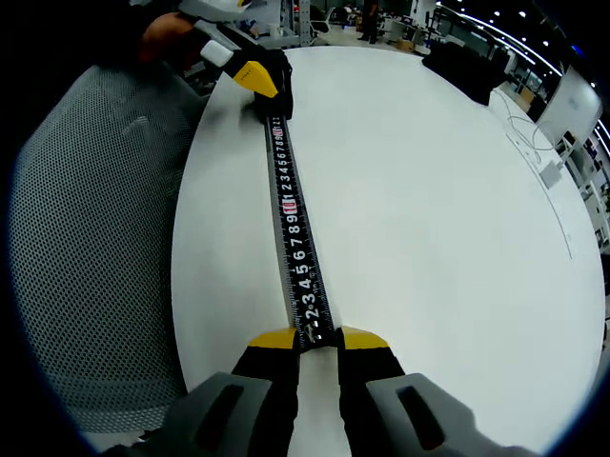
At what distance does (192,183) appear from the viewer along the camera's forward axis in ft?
0.596

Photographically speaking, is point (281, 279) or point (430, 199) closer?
point (281, 279)

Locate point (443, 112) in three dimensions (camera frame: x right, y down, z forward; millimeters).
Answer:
(223, -209, 248)

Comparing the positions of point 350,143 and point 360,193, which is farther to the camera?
point 350,143

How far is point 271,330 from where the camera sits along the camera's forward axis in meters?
0.129

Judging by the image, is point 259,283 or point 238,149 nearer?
point 259,283

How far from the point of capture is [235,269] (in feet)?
0.479

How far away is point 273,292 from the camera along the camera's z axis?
14.0 cm

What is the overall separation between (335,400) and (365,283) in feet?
0.302

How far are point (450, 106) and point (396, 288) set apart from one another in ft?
1.223

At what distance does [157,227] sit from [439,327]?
0.269 metres

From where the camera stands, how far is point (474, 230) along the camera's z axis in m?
0.159

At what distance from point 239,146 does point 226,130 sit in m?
0.044

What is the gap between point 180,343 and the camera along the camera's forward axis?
12.0 cm

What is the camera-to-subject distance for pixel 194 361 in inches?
4.52

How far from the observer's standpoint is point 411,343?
0.403 feet

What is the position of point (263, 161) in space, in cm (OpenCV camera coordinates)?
(-5.1, -7.3, 18.9)
